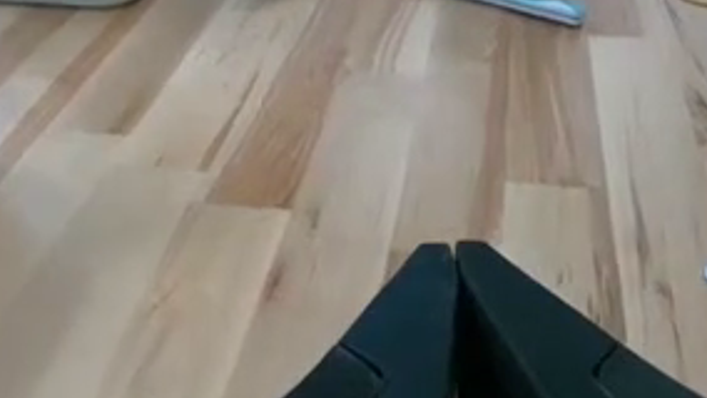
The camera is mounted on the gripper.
Which one is more distant from the lens: pixel [237, 108] or pixel [108, 222]?
(A) pixel [237, 108] (B) pixel [108, 222]
(A) pixel [237, 108]
Is pixel [38, 247] farther from the camera than pixel [175, 143]?
(A) Yes (B) No
(B) No
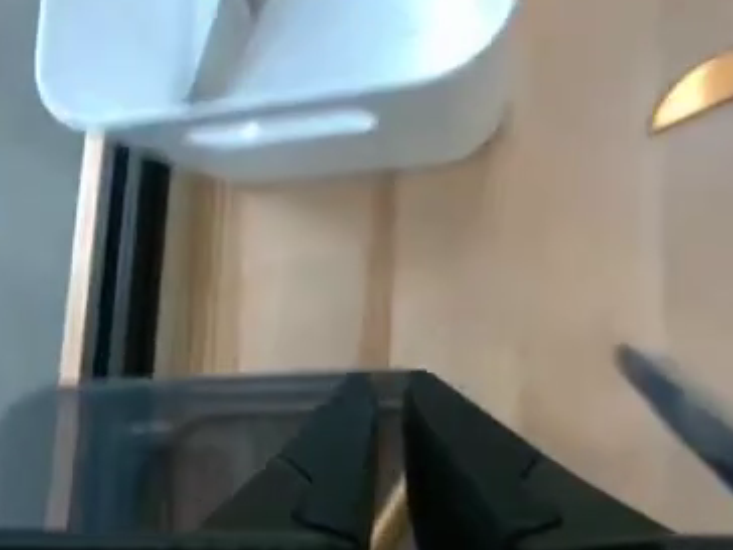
Which one is more distant from the lens: pixel [65, 186] or pixel [274, 252]?
(A) pixel [274, 252] (B) pixel [65, 186]
(B) pixel [65, 186]
Is pixel [653, 55] farther from the camera than pixel [1, 71]?
(A) Yes (B) No
(B) No
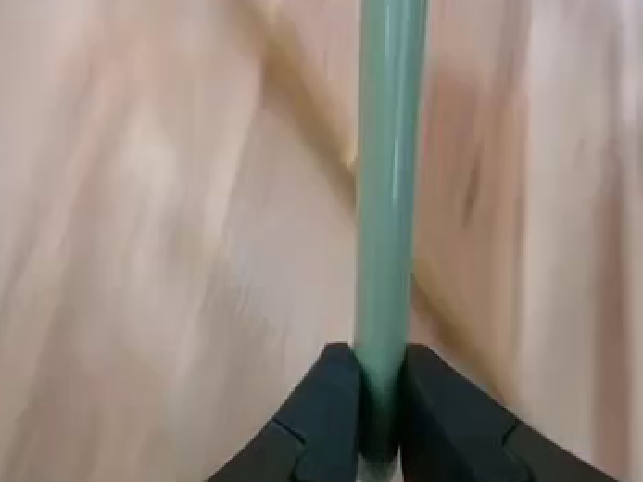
Which one is more distant from the lens: pixel [247, 28] or pixel [76, 41]?
(A) pixel [76, 41] (B) pixel [247, 28]
(B) pixel [247, 28]
Is pixel [440, 390] farther from the camera than pixel [236, 405]?
(A) No (B) Yes
(A) No
